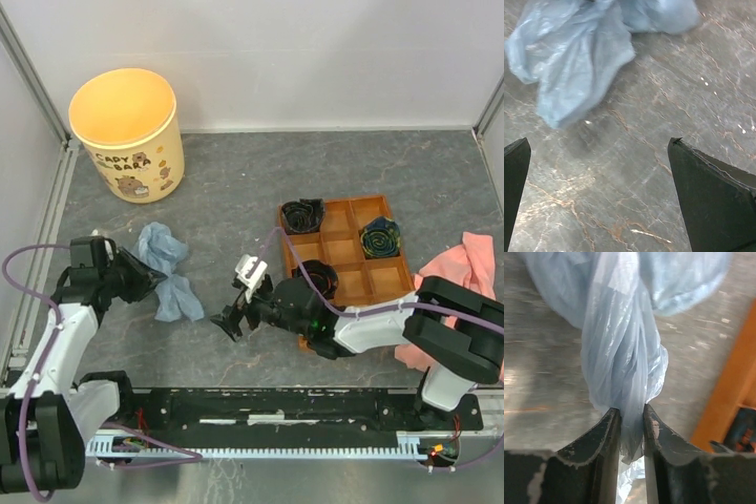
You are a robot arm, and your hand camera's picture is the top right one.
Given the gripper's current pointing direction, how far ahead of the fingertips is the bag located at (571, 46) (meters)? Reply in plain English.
Around 0.093 m forward.

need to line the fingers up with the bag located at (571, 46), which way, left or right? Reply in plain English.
The bag located at (571, 46)? left.

